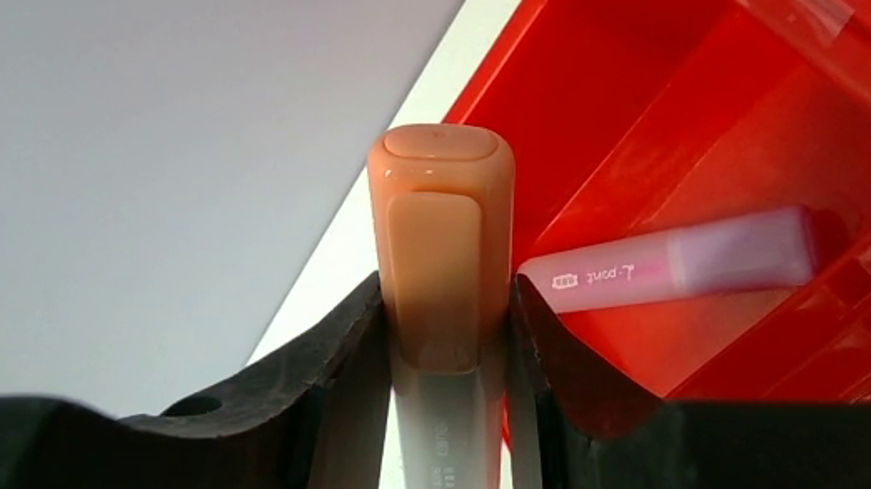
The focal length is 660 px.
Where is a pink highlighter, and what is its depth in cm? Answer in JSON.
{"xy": [678, 264], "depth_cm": 21.4}
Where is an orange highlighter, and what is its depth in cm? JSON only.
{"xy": [441, 261], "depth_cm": 10.8}
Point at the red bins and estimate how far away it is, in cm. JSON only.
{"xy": [711, 144], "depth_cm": 22.7}
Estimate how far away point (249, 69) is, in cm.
30.3
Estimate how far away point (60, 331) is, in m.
0.36
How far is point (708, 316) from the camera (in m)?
0.22
